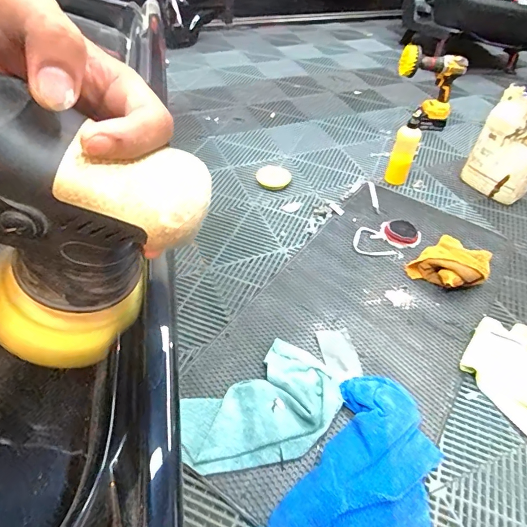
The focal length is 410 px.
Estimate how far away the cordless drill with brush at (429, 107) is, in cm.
148.3
